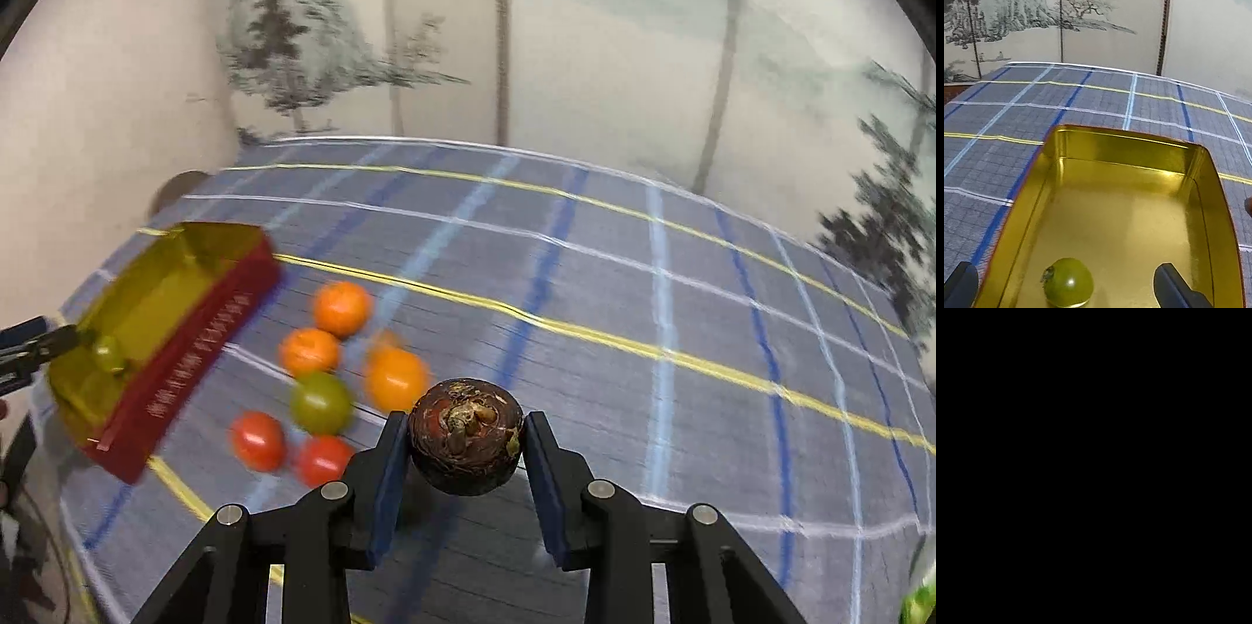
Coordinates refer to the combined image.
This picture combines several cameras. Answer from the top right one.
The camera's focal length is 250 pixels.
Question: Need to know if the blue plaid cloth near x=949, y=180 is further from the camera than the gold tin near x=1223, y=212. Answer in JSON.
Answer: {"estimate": true}

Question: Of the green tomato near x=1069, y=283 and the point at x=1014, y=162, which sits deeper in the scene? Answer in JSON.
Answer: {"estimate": "point at x=1014, y=162"}

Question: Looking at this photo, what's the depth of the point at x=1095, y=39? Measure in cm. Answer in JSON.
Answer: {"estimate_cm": 99.7}

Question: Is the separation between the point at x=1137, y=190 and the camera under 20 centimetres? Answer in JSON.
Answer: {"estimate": false}

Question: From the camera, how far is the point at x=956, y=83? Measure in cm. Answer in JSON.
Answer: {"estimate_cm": 133.7}

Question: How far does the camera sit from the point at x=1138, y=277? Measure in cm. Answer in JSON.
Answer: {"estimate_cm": 18.9}

